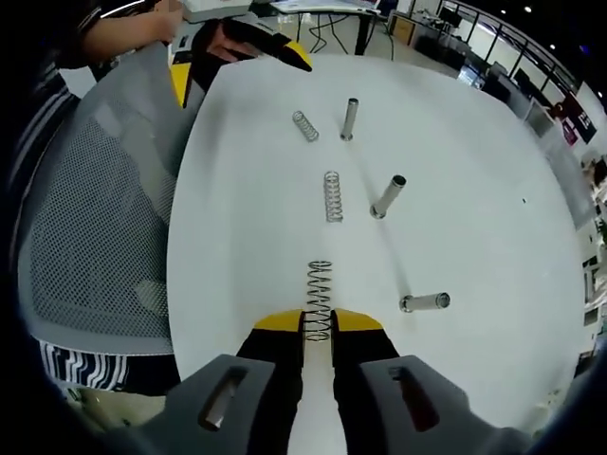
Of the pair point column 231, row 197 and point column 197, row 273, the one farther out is point column 231, row 197.
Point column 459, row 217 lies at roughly 201 mm from the camera.
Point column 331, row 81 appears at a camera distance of 313 mm.
